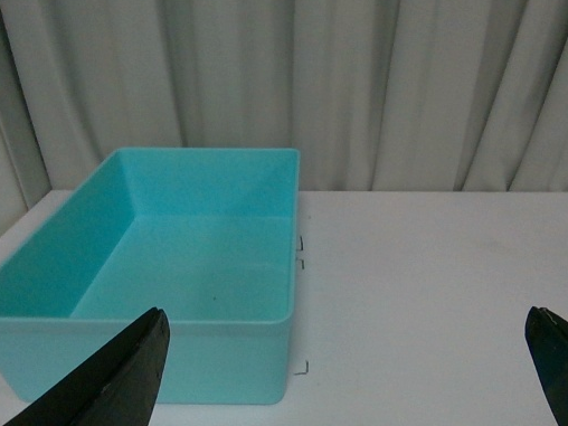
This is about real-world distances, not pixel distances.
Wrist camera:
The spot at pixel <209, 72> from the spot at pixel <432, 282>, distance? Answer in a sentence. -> Going straight from the spot at pixel <209, 72> to the spot at pixel <432, 282> covers 37.7 cm.
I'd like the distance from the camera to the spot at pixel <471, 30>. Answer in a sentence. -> Judging by eye, the spot at pixel <471, 30> is 53.8 cm from the camera.
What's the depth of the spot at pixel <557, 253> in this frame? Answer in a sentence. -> The image puts the spot at pixel <557, 253> at a depth of 56.7 cm.
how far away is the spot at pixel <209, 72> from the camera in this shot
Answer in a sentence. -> Measured from the camera, the spot at pixel <209, 72> is 57.2 cm away.
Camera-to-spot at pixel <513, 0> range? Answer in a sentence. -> The camera sees the spot at pixel <513, 0> at a depth of 52.9 cm.
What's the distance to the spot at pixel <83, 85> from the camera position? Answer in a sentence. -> The image puts the spot at pixel <83, 85> at a depth of 59.1 cm.
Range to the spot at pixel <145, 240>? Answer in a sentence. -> In camera coordinates, the spot at pixel <145, 240> has a depth of 58.6 cm.
